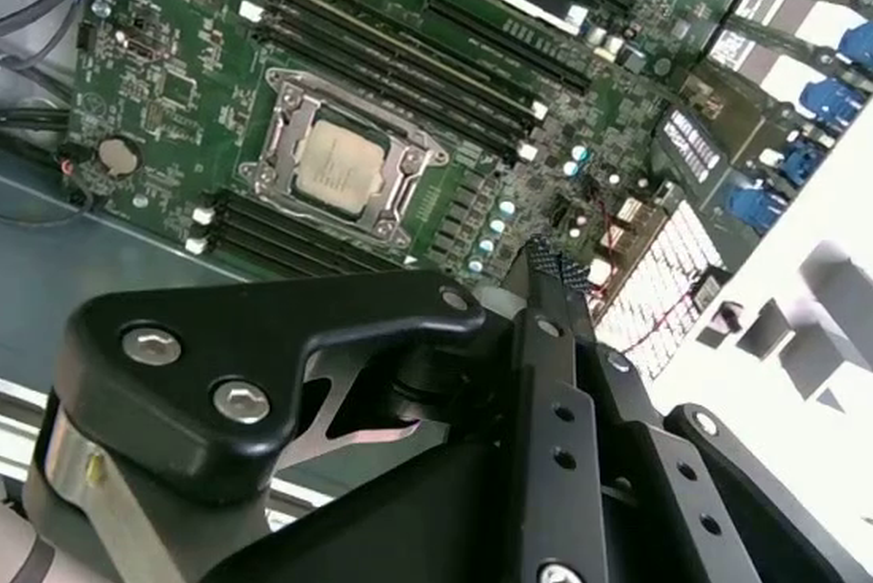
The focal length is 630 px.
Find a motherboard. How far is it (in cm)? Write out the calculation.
Location: (296, 110)
Endpoints: (72, 119), (662, 119)
Size in pixels = 662 - 72 = 590 px
Physical size ≈ 31.8 cm
Distance from the camera = focal length * physical size / size in pixels = 630 * 31.8 / 590 = 34.0 cm
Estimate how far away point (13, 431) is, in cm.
25.6
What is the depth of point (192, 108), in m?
0.33
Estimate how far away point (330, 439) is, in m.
0.10
